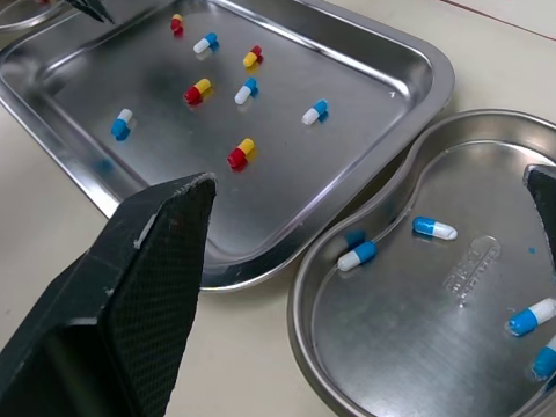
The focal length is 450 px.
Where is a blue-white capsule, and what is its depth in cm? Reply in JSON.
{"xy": [320, 108], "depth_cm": 29.2}
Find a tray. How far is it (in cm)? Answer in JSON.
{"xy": [65, 79], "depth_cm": 35.3}
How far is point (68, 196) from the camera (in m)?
0.265
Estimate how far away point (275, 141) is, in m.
0.284
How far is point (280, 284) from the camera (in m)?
0.213
